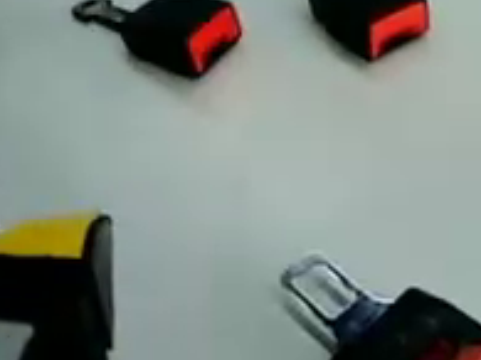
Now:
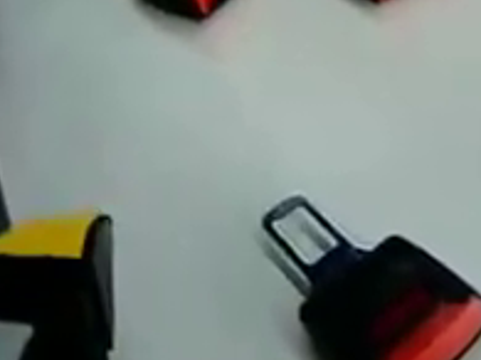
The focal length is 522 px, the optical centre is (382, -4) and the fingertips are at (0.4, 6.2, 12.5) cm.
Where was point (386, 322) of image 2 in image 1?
out of view
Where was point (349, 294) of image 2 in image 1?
[373, 345]
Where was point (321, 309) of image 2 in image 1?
out of view
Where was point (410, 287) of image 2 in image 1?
[435, 334]
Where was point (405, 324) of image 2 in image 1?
out of view
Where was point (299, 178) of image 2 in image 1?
[307, 236]
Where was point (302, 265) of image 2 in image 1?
[324, 320]
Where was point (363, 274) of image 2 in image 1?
[387, 325]
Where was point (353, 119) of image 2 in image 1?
[356, 176]
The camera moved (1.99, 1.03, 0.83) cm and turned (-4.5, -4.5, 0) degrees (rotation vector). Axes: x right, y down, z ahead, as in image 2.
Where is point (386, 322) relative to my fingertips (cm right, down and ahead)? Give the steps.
Same point in image 1: out of view, so can't triangulate
Depth ≈ 13.3 cm
Right of the camera ≈ 0.1 cm
Down from the camera ≈ 9.7 cm
From the fingertips = (right, down, depth) - fingertips = (0.1, 9.7, 13.3) - (0.4, 6.2, 12.5) = (-0.3, 3.5, 0.8) cm
Would the fingertips close on that exact spot? no
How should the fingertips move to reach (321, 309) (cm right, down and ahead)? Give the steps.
Same point in image 1: out of view, so can't triangulate
Depth ≈ 14.0 cm
Right of the camera ≈ -1.9 cm
Down from the camera ≈ 9.7 cm
From the fingertips = (right, down, depth) - fingertips = (-1.9, 9.7, 14.0) - (0.4, 6.2, 12.5) = (-2.3, 3.5, 1.5) cm
Would the fingertips close on that exact spot? no
